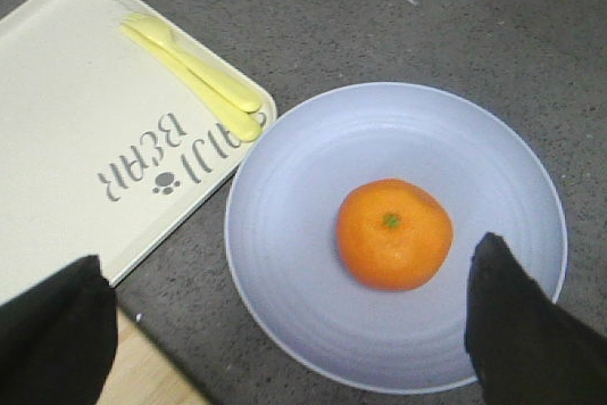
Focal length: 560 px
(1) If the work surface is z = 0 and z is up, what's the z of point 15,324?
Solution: Roughly 30.0 cm.
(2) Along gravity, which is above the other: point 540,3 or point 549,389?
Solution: Point 549,389.
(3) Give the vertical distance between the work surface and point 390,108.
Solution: Roughly 1.7 cm.
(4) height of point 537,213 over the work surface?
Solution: Roughly 1.9 cm.
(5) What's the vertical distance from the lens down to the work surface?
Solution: Roughly 37.5 cm.
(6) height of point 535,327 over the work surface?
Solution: Roughly 28.6 cm.
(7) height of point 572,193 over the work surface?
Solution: Roughly 0.0 cm.
